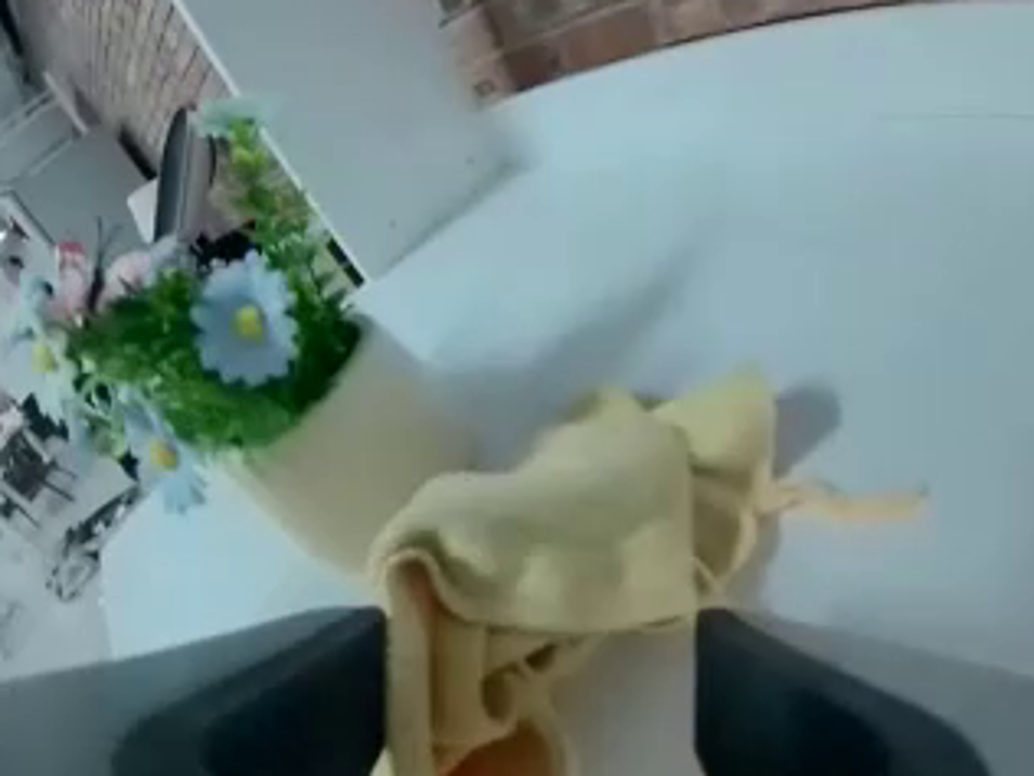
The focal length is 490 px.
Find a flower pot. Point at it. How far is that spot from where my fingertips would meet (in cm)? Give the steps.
Where the fingertips would meet: at (497, 605), depth ≈ 10.7 cm
Flower pot: at (374, 440), depth ≈ 19.3 cm
Forward = object depth − fingertip depth = 19.3 − 10.7 = 8.6 cm
Right of the fingertips ≈ -5.5 cm
Down from the fingertips ≈ -2.6 cm
Distance = √(forward² + right² + down²) = √(8.6² + (-5.5)² + (-2.6)²) = 10.5 cm
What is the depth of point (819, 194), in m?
0.26
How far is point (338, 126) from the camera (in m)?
0.44
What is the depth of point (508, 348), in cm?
29.6
